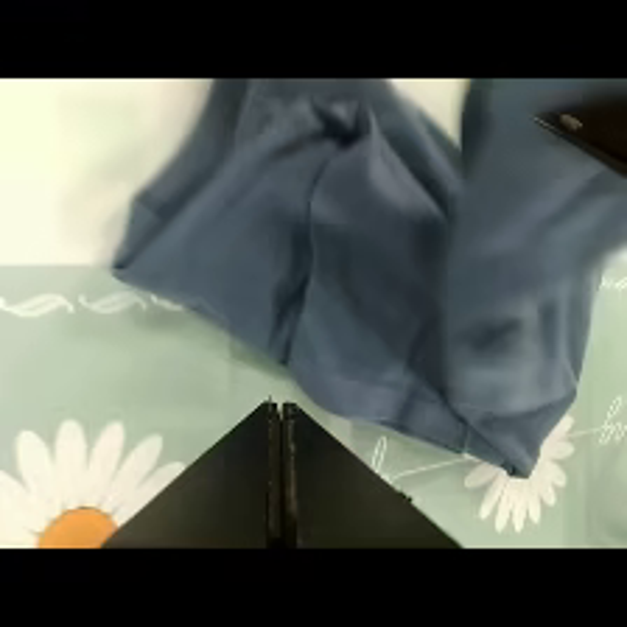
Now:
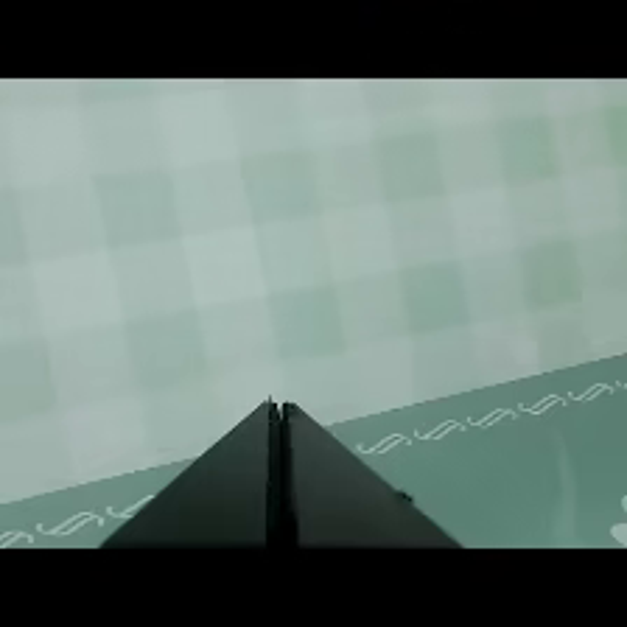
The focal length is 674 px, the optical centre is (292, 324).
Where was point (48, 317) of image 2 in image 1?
out of view
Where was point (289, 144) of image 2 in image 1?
out of view
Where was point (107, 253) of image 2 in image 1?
out of view
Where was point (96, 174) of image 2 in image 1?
out of view
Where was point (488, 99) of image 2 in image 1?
out of view
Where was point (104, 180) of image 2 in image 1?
out of view
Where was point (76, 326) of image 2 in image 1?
out of view
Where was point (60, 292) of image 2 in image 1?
out of view
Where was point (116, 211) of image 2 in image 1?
out of view
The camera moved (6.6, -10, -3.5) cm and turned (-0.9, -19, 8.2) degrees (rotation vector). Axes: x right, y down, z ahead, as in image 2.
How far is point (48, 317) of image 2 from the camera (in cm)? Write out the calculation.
Match in image 1: out of view, so can't triangulate
Depth by eye: about 33.9 cm
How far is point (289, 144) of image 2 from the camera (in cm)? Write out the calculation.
Match in image 1: out of view, so can't triangulate
Depth by eye: about 37.0 cm
